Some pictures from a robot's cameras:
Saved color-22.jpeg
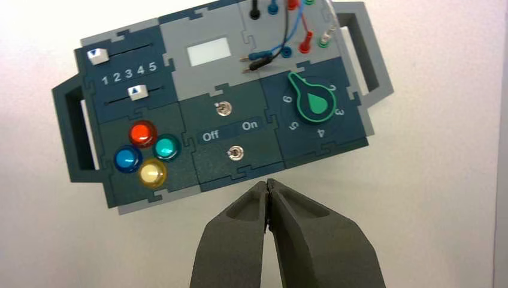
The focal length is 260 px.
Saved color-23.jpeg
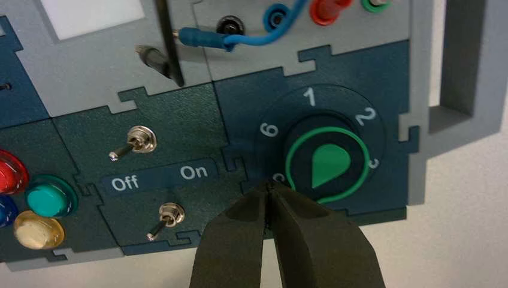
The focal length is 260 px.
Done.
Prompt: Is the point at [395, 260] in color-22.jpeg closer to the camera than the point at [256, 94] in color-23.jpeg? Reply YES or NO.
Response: NO

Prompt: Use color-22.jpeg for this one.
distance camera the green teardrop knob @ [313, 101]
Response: about 271 mm

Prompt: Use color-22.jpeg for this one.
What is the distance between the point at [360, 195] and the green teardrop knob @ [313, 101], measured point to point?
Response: about 177 mm

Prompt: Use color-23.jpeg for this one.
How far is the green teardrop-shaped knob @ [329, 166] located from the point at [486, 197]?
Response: about 229 mm

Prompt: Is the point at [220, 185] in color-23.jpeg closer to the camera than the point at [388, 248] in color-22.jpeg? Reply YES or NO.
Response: YES

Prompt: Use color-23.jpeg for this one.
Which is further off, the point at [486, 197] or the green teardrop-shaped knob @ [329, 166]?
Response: the point at [486, 197]

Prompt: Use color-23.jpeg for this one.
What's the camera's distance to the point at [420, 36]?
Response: about 119 mm

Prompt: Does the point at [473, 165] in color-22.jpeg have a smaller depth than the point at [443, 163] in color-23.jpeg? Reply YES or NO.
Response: NO

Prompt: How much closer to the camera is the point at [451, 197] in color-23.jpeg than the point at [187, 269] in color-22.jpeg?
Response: 115 mm

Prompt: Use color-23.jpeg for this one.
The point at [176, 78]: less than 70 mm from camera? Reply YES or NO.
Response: NO

